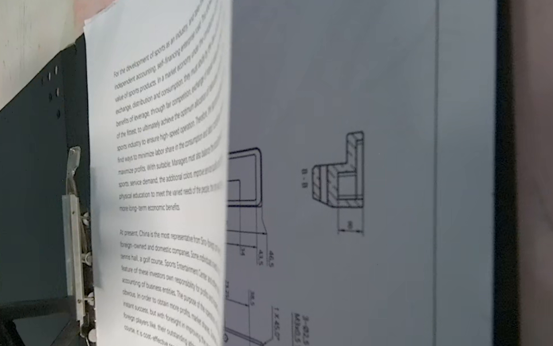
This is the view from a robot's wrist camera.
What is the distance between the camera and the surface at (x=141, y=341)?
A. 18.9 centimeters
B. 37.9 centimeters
A

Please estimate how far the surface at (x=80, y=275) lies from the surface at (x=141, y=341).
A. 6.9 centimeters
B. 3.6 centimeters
A

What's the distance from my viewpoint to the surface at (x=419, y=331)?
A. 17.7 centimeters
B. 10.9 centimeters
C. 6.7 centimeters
B

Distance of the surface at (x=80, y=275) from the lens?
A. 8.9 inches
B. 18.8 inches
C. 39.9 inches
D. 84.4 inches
A

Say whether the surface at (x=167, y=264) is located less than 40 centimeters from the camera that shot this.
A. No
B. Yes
B

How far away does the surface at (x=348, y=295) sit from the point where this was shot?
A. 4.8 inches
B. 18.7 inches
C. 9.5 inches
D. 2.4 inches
A

